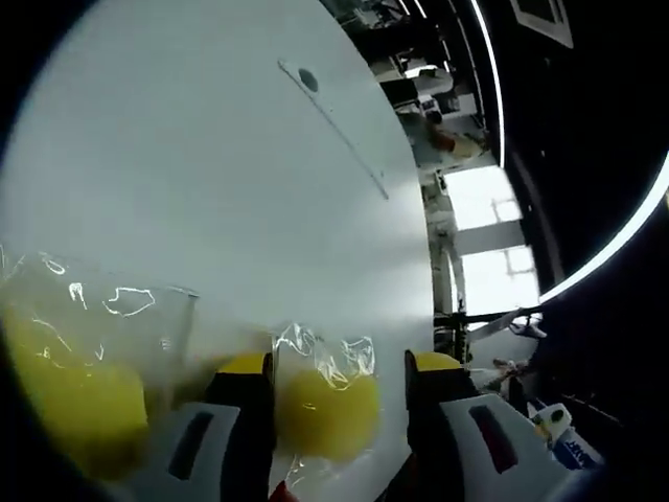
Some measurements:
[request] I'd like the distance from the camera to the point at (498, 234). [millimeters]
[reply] 4034
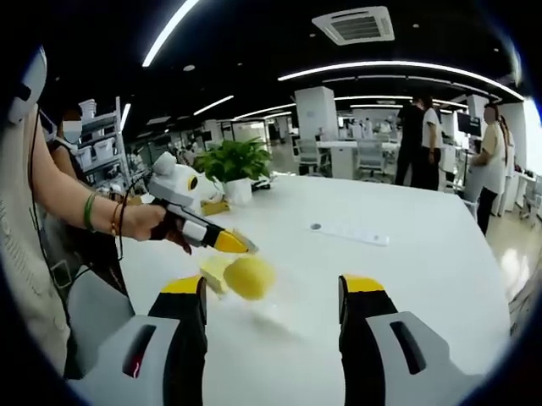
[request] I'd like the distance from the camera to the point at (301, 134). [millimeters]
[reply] 5564
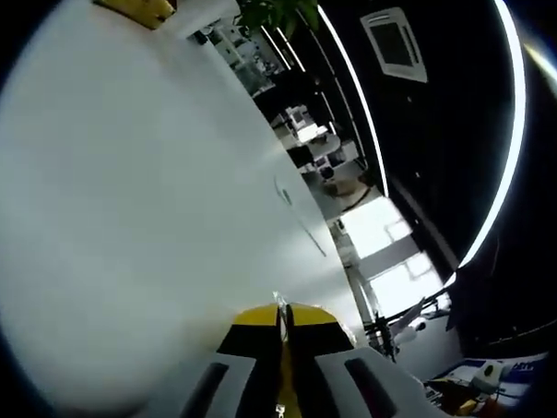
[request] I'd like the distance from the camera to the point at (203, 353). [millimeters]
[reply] 75
